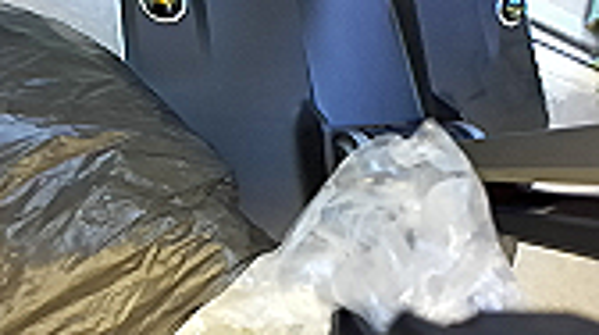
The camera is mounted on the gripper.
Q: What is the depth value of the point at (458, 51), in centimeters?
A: 52.8 cm
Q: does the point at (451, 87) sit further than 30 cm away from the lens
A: Yes
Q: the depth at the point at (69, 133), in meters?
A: 0.155 m
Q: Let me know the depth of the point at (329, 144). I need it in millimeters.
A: 392 mm
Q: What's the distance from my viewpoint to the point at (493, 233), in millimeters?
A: 173 mm
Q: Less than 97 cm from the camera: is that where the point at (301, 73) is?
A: Yes
